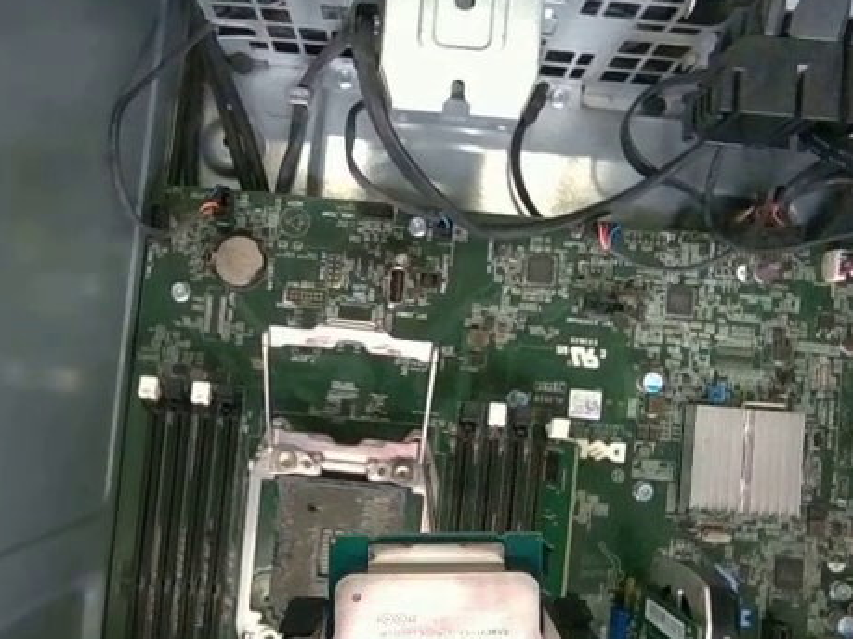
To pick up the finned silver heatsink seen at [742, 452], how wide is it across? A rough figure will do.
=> I'd put it at 2 inches.
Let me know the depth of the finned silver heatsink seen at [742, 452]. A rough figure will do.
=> The finned silver heatsink seen at [742, 452] sits about 11 inches away.
